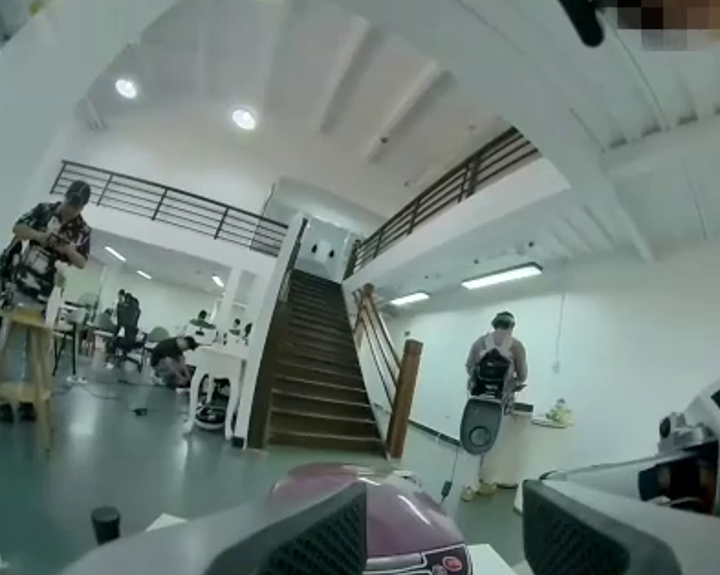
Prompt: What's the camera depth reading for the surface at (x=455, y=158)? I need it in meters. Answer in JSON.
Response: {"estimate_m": 6.11}

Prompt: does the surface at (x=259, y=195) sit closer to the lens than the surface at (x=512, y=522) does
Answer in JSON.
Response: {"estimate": false}

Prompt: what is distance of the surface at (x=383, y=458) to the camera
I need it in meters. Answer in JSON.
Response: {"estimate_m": 2.42}

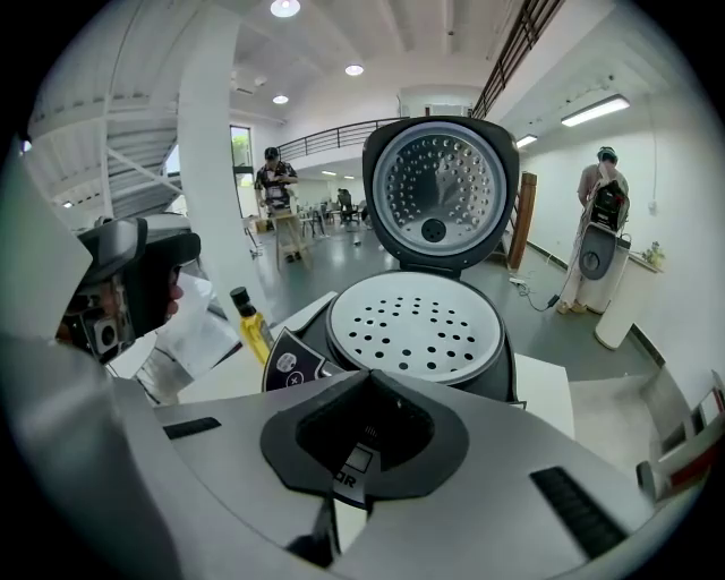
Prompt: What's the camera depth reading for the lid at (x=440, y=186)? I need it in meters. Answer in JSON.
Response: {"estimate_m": 0.26}

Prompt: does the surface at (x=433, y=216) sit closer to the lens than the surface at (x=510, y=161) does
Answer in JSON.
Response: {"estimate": false}

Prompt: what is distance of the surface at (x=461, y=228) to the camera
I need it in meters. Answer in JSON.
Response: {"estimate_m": 0.28}

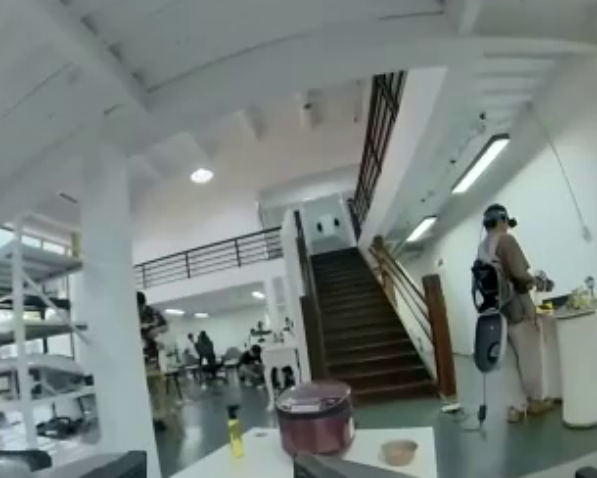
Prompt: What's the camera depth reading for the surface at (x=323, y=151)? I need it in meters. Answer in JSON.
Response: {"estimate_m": 8.24}

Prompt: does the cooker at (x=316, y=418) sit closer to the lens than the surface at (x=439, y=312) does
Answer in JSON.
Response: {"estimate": true}

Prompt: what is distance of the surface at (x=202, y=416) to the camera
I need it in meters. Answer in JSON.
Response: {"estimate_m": 3.11}

